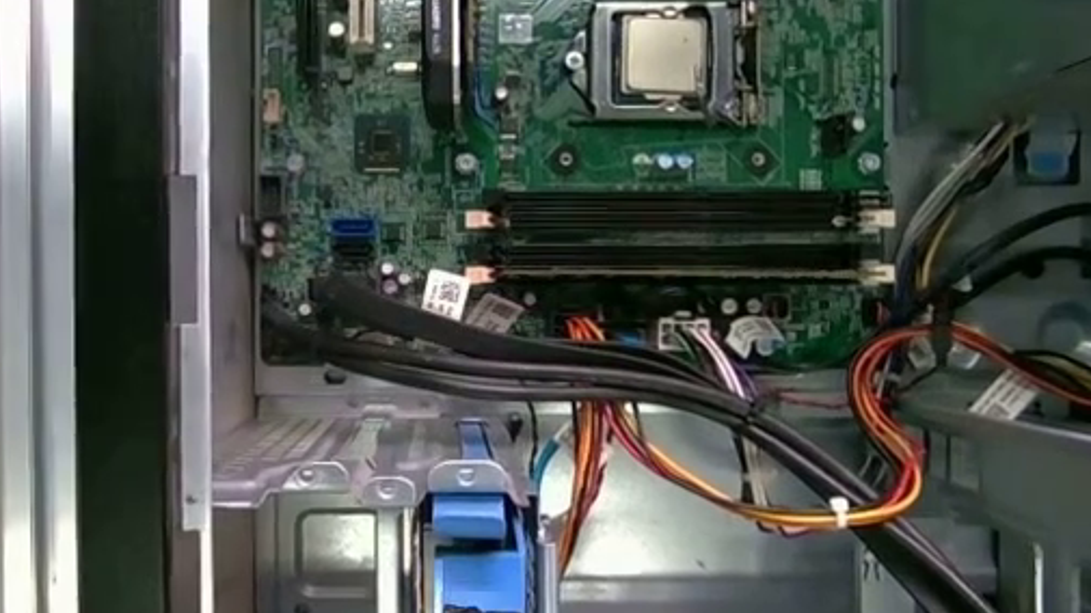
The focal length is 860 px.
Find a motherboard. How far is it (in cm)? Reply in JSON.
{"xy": [571, 65], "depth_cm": 33.0}
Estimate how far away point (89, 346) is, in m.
0.177
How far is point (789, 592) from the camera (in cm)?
34.9
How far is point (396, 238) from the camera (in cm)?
33.1
